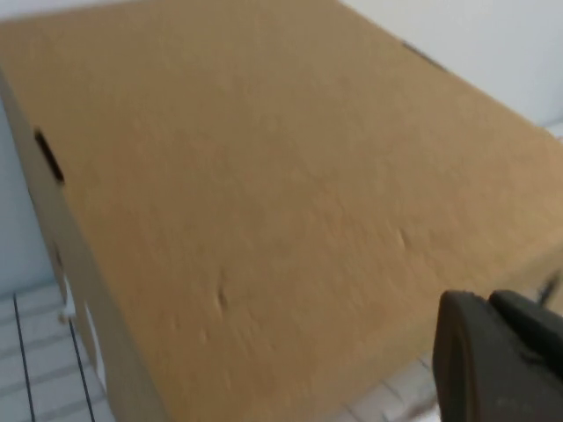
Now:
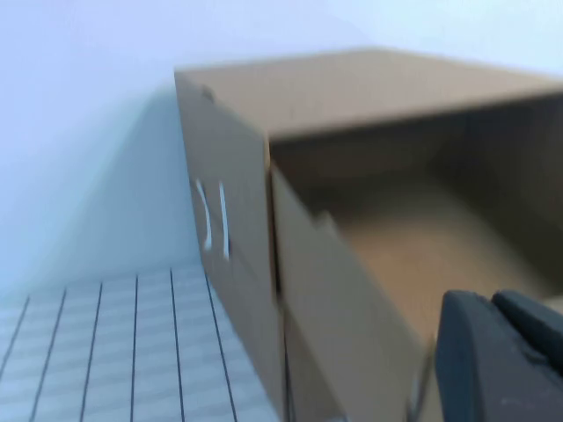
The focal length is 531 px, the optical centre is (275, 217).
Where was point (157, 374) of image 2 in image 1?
out of view
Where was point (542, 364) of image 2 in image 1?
on the gripper
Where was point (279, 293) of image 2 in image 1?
out of view
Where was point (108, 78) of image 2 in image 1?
out of view
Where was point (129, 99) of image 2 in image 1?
out of view
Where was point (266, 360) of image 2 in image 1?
out of view
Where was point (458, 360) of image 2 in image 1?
on the gripper
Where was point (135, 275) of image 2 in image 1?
out of view
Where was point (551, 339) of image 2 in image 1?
on the gripper
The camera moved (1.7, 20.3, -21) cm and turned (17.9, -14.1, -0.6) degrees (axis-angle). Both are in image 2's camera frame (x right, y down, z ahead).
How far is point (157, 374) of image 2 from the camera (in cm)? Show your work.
In image 1: out of view, so can't triangulate
Estimated depth ≈ 54.0 cm
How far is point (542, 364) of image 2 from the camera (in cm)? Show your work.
In image 1: it moves with the camera, so can't triangulate
Estimated depth ≈ 8.6 cm
